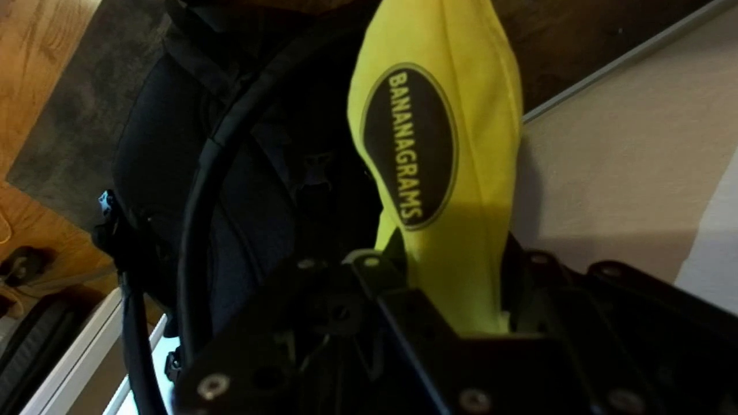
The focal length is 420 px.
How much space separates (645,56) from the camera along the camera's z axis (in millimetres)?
370

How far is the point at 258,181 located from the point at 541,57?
282 millimetres

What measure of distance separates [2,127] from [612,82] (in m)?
1.910

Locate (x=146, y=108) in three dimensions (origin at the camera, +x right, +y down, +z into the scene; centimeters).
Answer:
(-22.2, -9.9, 41.8)

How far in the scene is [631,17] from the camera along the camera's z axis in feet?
1.169

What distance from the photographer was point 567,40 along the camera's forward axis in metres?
0.375

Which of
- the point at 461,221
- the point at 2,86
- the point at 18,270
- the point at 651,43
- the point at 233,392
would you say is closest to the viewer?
the point at 233,392

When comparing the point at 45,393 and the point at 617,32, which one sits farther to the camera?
the point at 45,393

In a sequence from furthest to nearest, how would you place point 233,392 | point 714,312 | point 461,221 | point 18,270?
1. point 18,270
2. point 461,221
3. point 714,312
4. point 233,392

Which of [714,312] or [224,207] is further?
[224,207]

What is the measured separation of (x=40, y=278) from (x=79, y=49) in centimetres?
275.3

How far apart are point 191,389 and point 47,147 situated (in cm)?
63.3

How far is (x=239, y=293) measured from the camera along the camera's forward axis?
0.399 meters

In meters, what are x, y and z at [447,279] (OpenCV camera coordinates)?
(0.025, 0.023, 0.139)

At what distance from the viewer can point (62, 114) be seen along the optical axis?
0.520 metres

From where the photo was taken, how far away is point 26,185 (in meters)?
0.616

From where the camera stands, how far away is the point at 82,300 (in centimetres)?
255.8

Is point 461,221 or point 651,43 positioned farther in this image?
point 651,43

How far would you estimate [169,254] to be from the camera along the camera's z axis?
482mm

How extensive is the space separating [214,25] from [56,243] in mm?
2535

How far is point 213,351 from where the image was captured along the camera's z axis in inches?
3.56

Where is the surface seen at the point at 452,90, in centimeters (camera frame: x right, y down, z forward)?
(2.5, -3.7, 13.2)

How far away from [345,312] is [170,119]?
0.368 m
